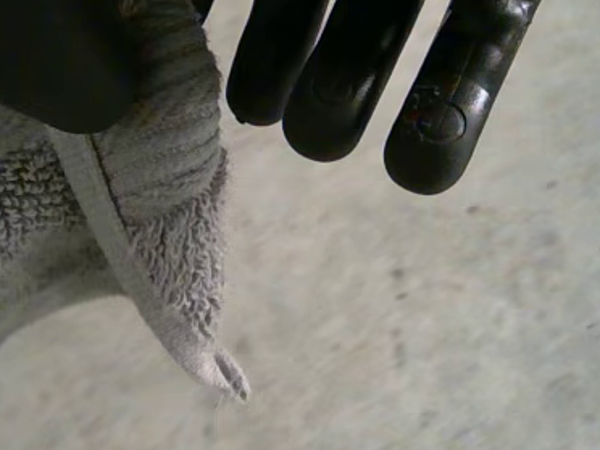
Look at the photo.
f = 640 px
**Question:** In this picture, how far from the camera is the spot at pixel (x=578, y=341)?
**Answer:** 770 millimetres

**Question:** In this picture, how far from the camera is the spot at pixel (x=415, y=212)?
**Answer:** 674 millimetres

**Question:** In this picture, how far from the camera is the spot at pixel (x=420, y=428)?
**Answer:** 660 millimetres

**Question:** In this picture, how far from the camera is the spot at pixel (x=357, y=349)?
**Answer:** 636 millimetres

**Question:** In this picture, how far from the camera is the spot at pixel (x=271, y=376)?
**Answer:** 597 millimetres

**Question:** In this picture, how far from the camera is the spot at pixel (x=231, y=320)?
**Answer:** 584 millimetres

